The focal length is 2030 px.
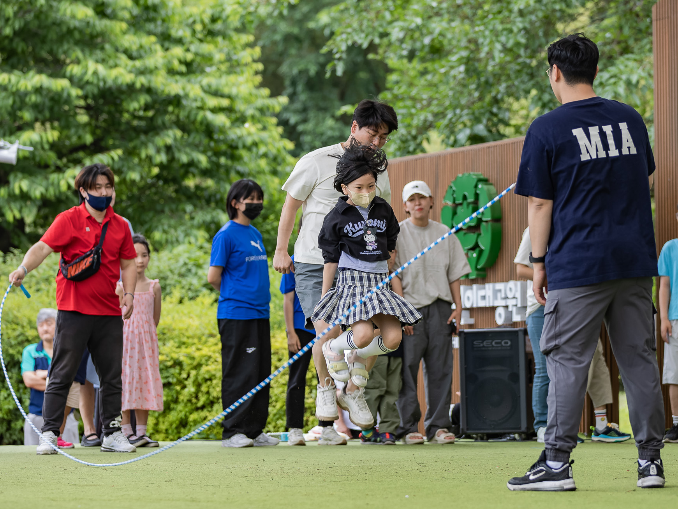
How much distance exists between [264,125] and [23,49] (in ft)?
20.7

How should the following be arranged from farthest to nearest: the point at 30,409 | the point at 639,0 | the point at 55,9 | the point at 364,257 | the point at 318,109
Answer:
the point at 318,109 > the point at 55,9 > the point at 639,0 > the point at 30,409 > the point at 364,257

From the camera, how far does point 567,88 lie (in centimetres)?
770

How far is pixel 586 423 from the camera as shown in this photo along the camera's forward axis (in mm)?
15331

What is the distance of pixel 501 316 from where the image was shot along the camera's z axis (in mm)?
16539

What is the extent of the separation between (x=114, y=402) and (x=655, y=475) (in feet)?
18.1

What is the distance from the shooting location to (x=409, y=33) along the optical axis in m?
26.2

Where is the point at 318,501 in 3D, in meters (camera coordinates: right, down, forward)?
(-0.07, 0.82, 6.76)

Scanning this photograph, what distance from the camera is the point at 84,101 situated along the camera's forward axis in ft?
110

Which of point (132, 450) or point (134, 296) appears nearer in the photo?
point (132, 450)

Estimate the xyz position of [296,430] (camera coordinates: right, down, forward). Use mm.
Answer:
(-276, 1155, 13378)

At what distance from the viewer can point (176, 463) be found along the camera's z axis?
33.2ft

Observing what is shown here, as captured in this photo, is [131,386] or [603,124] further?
[131,386]

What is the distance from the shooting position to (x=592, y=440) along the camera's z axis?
45.8 ft

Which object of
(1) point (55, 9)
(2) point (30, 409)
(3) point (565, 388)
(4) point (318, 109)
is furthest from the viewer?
(4) point (318, 109)

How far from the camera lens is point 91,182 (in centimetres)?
1220

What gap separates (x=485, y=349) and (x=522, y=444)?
2079 millimetres

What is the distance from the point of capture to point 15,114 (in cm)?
3124

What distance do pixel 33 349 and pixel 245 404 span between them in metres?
5.23

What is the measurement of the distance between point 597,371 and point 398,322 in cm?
427

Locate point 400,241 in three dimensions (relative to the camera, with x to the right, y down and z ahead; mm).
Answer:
(429, -89, 14261)

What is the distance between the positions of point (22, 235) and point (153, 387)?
20038 millimetres

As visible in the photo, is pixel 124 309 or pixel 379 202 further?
pixel 124 309
